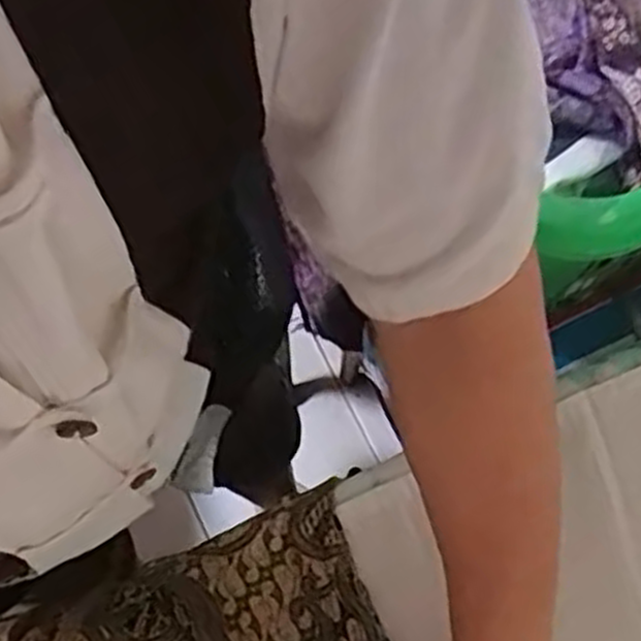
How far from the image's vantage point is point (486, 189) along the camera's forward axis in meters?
0.312

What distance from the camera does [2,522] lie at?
1.128ft

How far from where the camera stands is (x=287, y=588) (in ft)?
1.628

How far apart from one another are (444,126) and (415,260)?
0.161ft

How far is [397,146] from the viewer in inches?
11.65

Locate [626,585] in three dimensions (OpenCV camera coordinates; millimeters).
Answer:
(194, 168, 494)

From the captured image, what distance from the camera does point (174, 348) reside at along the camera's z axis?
0.370 metres

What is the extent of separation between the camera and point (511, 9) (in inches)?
11.48

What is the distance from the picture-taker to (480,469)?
376mm

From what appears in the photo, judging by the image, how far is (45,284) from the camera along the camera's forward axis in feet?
0.867

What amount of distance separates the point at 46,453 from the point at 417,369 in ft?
0.533

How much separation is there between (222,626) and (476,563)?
18.2 cm

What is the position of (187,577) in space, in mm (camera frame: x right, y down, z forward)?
(-85, 163, 506)

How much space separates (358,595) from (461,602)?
0.094 meters

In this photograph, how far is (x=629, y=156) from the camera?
582 mm

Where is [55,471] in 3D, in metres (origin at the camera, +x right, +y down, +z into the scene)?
(-0.109, 0.063, 0.339)
